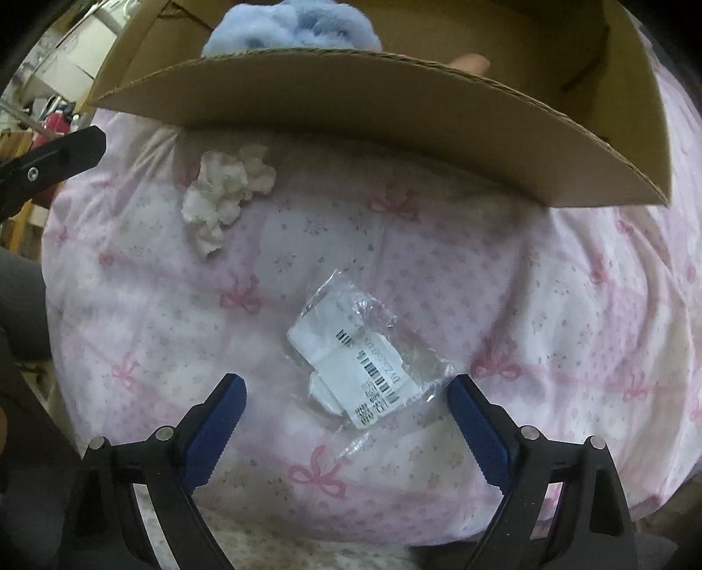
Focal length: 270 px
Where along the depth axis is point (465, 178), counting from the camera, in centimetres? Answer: 12.1 cm
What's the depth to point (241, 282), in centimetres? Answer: 13.1 cm
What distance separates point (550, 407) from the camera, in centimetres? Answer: 10.1 cm
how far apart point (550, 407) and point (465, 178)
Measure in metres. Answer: 0.127 m
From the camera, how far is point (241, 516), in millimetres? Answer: 97 mm
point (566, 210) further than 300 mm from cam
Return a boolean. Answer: false
